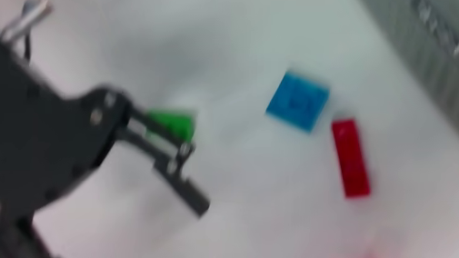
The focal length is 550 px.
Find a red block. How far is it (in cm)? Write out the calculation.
Pixel: (353, 167)
Edge pixels: (343, 120), (359, 197)
Span in the image = sqrt((359 - 343)^2 + (197 - 120)^2) = 79 px
Real span ≈ 4.7 cm
Distance = focal length * real span / span in the image = 550 * 4.7 / 79 = 32.7 cm
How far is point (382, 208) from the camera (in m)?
0.336
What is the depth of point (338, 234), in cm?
33.4
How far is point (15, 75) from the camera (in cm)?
22.5
